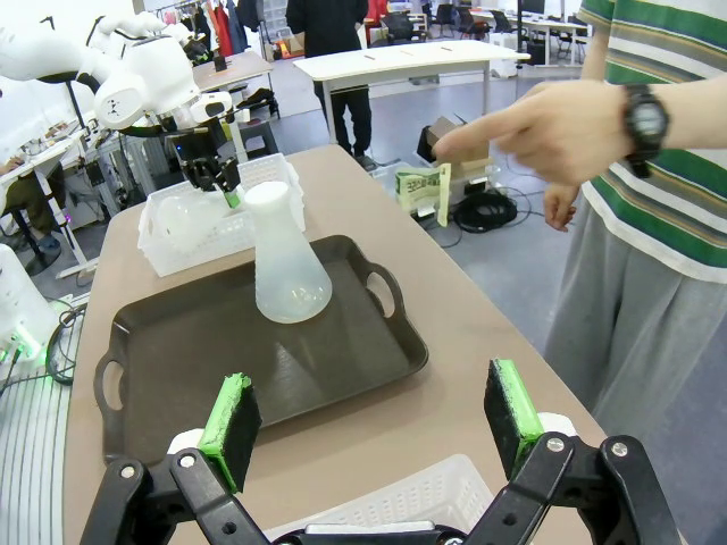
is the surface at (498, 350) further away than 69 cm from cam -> no
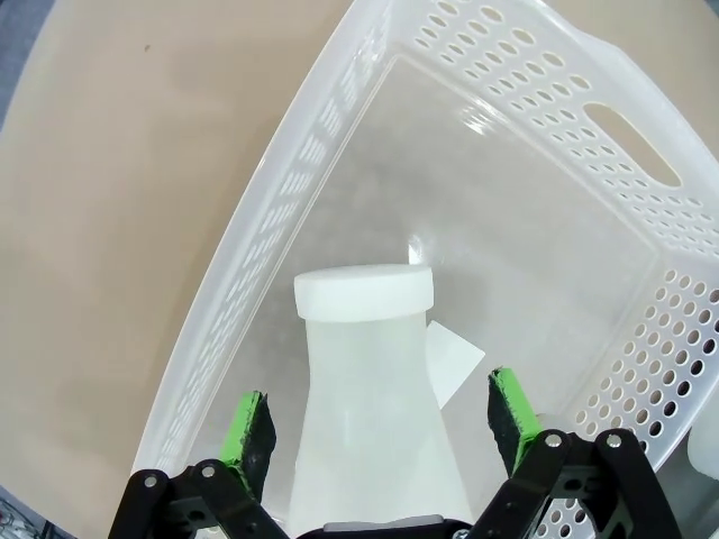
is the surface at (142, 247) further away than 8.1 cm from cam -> yes
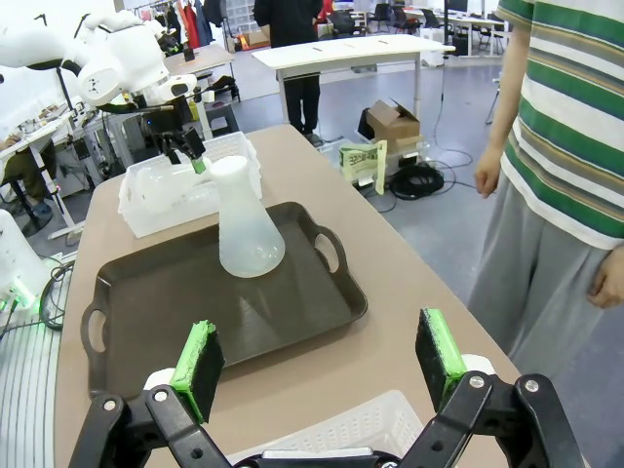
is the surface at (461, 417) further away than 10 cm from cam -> no
